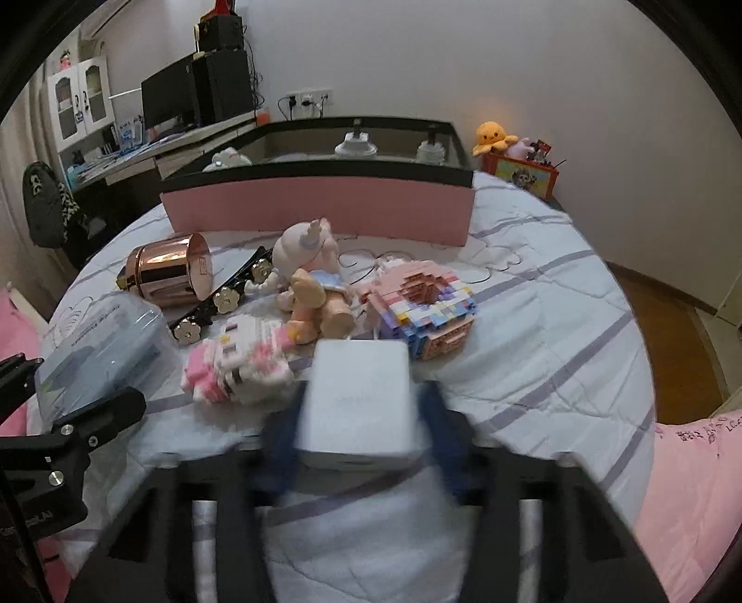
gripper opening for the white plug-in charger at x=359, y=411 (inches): 1.5
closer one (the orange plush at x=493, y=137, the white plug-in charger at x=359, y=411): white plug-in charger
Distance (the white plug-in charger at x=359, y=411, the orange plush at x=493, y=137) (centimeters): 121.4
